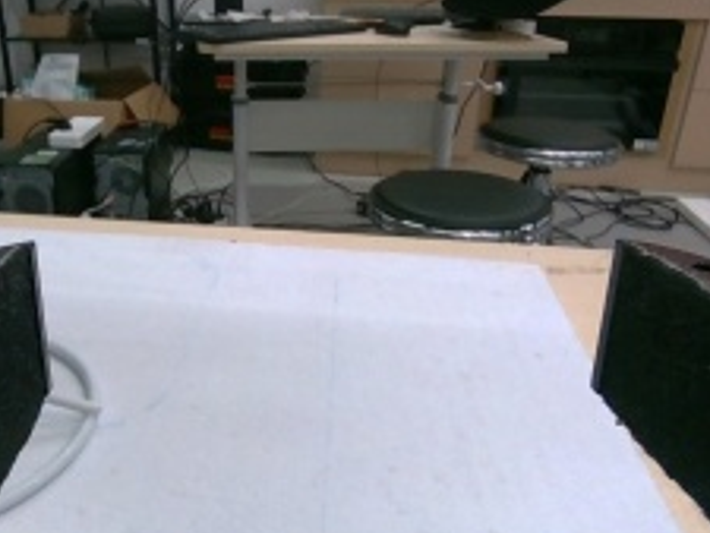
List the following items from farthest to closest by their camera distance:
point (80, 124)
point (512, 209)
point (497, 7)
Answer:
point (80, 124)
point (497, 7)
point (512, 209)

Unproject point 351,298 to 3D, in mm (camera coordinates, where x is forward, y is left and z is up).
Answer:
(406, 3, -18)

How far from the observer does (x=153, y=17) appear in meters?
2.80

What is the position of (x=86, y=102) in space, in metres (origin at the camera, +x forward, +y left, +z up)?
(2.411, 0.992, 0.610)

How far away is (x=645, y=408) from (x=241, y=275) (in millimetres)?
343

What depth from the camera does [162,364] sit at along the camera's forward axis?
12.82 inches

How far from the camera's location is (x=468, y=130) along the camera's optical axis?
2.56 m

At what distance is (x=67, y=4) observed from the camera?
3.04 meters

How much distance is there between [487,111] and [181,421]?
93.44 inches

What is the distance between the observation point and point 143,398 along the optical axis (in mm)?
298

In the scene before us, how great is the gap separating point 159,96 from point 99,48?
557mm

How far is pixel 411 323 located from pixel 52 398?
19.3 centimetres

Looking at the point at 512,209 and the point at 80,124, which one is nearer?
the point at 512,209

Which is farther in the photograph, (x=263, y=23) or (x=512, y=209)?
(x=263, y=23)

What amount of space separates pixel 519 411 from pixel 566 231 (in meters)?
2.08

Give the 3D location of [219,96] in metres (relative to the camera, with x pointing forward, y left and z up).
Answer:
(2.685, 0.545, 0.683)

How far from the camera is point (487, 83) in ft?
8.16

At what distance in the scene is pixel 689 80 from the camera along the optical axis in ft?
8.25

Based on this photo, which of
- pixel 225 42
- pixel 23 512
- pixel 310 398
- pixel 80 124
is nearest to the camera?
pixel 23 512

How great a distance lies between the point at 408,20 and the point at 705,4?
4.326 feet

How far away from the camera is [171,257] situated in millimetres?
435

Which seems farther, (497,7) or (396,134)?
(396,134)

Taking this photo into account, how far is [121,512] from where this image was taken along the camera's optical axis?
0.24m
